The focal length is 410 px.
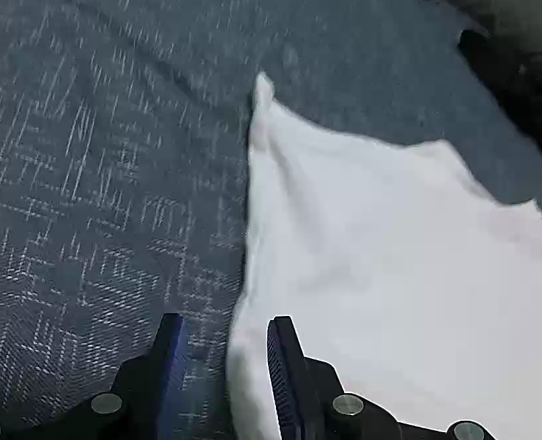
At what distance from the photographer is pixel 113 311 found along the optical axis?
148mm

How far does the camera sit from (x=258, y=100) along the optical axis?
23.5 cm

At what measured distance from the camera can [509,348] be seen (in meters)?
0.26

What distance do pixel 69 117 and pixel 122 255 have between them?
78 millimetres

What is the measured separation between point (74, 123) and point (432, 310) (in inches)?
8.78

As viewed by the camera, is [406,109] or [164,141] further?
[406,109]

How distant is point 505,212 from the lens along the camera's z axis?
340 mm

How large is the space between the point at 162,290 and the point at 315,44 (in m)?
0.27

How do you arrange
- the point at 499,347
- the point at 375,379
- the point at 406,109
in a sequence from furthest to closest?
1. the point at 406,109
2. the point at 499,347
3. the point at 375,379

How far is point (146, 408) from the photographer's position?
0.07 metres

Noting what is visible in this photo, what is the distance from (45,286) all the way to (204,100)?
0.14m

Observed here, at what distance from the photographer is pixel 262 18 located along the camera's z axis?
1.055ft

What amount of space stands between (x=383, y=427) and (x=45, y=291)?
0.13 meters

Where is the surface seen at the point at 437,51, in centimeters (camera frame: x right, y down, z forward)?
(25.5, -24.9, 53.9)

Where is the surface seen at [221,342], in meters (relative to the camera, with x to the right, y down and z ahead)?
(-0.020, 0.051, 0.165)

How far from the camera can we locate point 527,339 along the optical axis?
0.28 metres

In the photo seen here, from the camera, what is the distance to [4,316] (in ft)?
0.41

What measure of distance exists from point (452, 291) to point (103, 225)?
0.21 meters

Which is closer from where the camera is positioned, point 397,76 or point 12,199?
point 12,199

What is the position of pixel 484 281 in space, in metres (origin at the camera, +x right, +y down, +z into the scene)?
(0.162, 0.045, 0.274)

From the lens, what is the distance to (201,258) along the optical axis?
0.18m

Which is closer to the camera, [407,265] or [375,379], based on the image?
[375,379]

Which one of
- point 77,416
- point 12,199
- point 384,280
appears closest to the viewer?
point 77,416
